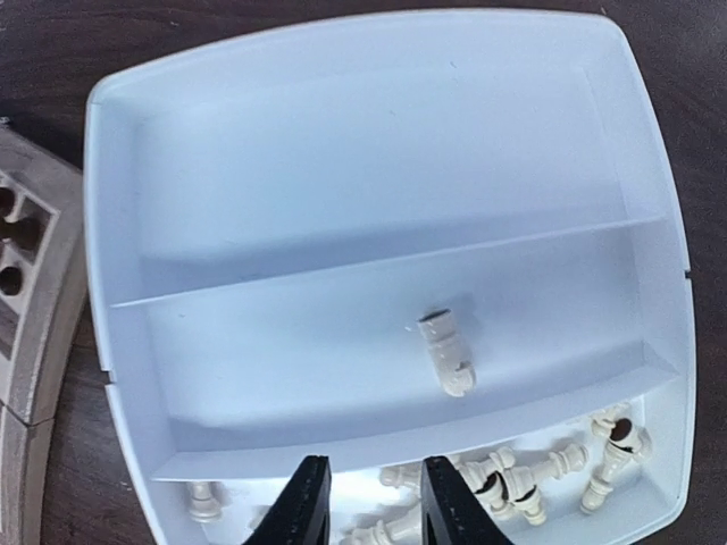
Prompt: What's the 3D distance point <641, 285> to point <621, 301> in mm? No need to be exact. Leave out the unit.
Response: 15

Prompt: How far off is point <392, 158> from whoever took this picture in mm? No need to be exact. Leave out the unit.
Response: 176

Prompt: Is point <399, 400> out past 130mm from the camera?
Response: yes

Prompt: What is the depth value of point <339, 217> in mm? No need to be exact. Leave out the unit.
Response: 175

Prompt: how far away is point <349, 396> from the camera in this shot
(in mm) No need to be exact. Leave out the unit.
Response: 171

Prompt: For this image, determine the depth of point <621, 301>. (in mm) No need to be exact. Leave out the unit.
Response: 176

